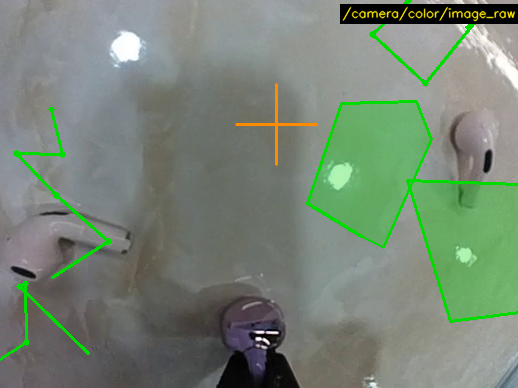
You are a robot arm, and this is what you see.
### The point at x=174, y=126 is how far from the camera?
Around 85 millimeters.

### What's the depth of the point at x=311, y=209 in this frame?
It's about 99 millimeters away.

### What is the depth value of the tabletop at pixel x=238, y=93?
The camera is 87 millimeters from the tabletop at pixel x=238, y=93.

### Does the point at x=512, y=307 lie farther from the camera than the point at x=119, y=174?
yes

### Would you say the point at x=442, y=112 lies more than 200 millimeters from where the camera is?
no

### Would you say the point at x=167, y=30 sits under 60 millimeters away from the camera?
no

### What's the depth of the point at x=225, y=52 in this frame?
I'd say 83 millimeters.

